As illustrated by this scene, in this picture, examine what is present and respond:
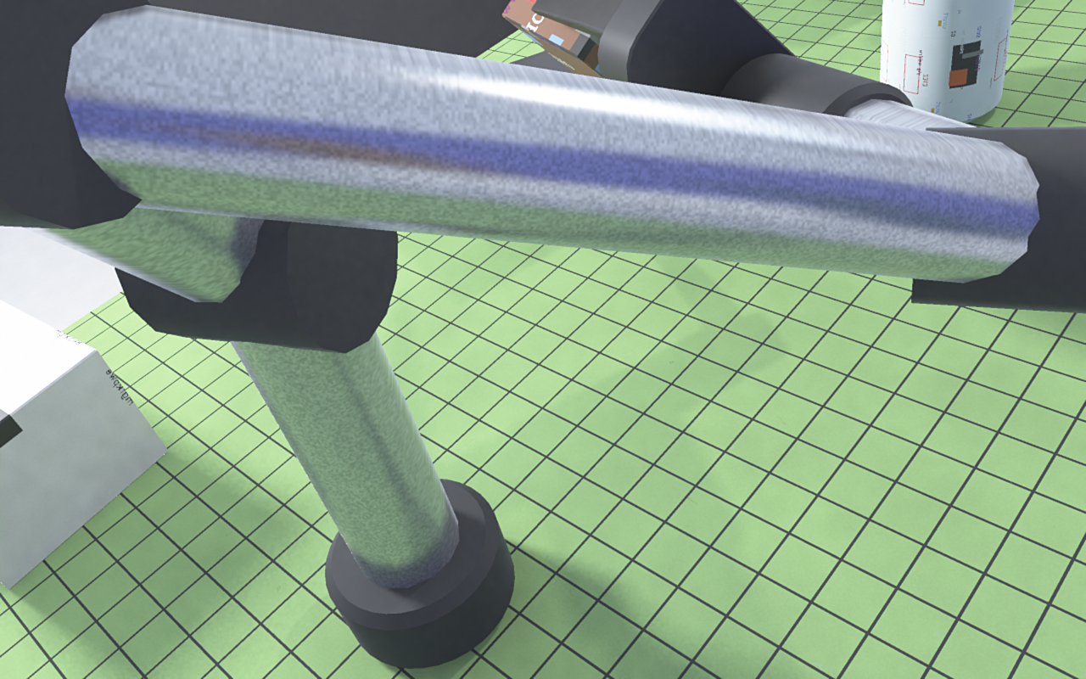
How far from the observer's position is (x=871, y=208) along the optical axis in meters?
0.224

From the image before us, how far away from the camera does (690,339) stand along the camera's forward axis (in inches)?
17.66

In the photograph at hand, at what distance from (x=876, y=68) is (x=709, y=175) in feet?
1.506

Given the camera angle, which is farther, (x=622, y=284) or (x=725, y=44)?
(x=622, y=284)

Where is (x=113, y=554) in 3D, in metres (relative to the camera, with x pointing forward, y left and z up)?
(0.421, 0.196, -0.098)

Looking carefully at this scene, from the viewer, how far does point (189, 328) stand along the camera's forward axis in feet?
0.825

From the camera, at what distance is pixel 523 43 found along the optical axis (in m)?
0.749

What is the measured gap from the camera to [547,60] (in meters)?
0.696

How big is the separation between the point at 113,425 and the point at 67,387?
32 millimetres

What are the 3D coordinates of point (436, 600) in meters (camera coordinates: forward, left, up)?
(0.325, 0.038, -0.092)

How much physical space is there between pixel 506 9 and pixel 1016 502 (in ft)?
1.199

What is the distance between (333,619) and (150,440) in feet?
0.499

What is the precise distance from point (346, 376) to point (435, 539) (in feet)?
0.277

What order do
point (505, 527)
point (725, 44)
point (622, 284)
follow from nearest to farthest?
point (725, 44)
point (505, 527)
point (622, 284)

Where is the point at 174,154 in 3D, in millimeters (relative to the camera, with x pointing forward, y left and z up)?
(172, 69, 35)

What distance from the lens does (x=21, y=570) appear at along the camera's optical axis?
1.375 ft

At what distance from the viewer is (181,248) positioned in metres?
0.211

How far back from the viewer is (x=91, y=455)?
0.431m

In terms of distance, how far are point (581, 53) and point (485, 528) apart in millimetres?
255

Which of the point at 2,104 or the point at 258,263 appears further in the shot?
the point at 258,263

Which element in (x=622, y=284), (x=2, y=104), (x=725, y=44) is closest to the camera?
(x=2, y=104)

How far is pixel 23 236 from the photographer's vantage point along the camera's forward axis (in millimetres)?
2641
